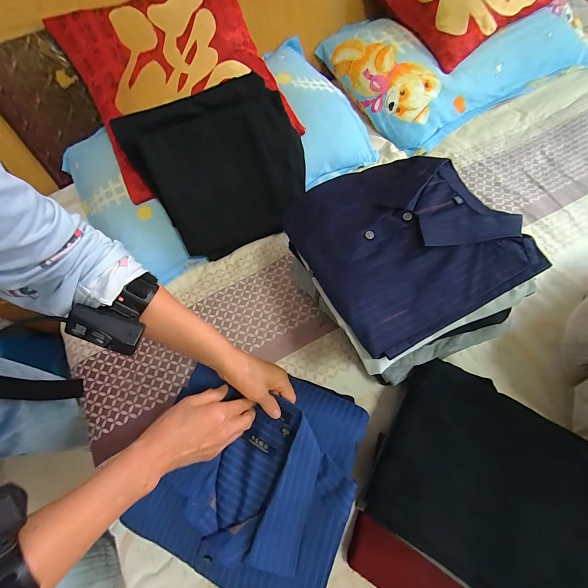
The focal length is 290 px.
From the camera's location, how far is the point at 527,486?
35.5 centimetres

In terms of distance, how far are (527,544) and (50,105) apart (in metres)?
1.15

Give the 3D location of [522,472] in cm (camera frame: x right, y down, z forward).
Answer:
(28.4, 22.3, 36.3)

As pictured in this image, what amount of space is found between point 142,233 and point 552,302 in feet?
2.78

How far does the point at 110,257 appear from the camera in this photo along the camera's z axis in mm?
316

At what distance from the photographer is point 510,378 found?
1.670 ft

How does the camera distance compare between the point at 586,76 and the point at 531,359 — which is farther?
the point at 586,76

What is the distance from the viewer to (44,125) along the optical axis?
2.260 feet

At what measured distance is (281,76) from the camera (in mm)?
715

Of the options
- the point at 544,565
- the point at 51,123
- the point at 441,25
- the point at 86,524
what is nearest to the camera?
the point at 86,524

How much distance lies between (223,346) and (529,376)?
523mm

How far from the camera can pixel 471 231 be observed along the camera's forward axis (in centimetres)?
37.0

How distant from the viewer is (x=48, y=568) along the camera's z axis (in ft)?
0.79

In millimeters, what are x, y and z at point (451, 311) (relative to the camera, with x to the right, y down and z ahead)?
(186, 21, 344)

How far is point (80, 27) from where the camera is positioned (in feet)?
2.00

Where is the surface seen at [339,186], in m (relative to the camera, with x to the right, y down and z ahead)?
(0.073, -0.173, 0.470)

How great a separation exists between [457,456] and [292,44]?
3.416 feet

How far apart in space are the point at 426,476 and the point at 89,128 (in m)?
1.00

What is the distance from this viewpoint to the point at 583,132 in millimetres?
769

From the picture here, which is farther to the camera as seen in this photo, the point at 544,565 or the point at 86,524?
the point at 544,565

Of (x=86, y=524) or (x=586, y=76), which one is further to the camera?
(x=586, y=76)

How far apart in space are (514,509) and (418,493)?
104mm

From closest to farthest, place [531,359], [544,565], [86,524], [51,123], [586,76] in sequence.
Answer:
1. [86,524]
2. [544,565]
3. [531,359]
4. [51,123]
5. [586,76]
